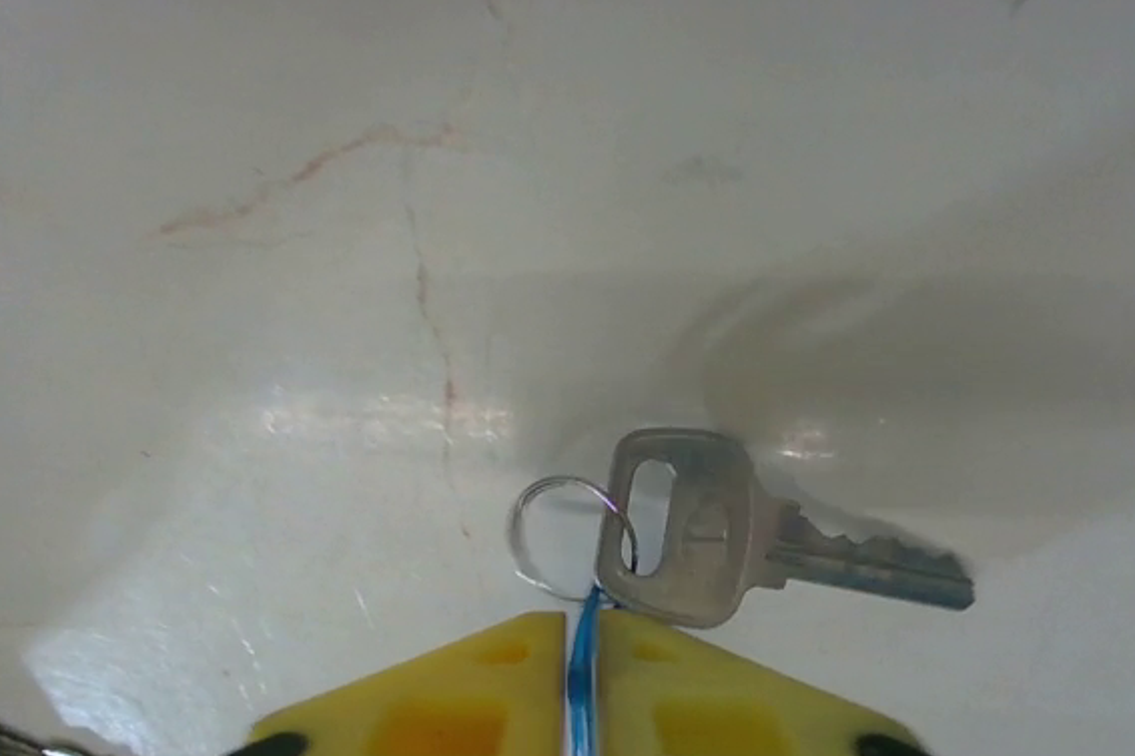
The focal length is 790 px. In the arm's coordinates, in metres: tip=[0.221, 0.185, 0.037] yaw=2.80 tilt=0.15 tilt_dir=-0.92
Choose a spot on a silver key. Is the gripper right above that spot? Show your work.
Silver key: at (732, 538)
Going straight down, the gripper lands at: (601, 551)
Gap right in the picture ≈ 0.019 m
Gap up in the picture ≈ 0.004 m
Picture right, in the arm's axes = (cos(yaw), sin(yaw)) = (cos(2.80), sin(2.80)) = (-0.942, 0.335)
Picture up, in the arm's axes = (-sin(yaw), cos(yaw)) = (-0.335, -0.942)
Move = gap right × picture right + gap up × picture up = 0.019 × (-0.942, 0.335) + 0.004 × (-0.335, -0.942) = (-0.019, 0.003) m
Target = tip + move = (0.221, 0.185) + (-0.019, 0.003) = (0.202, 0.188) m
Distance to move = √((-0.019)² + 0.003²) = 0.019 m
Lined up (within 0.02 m)? 0.019 < 0.02, so yes
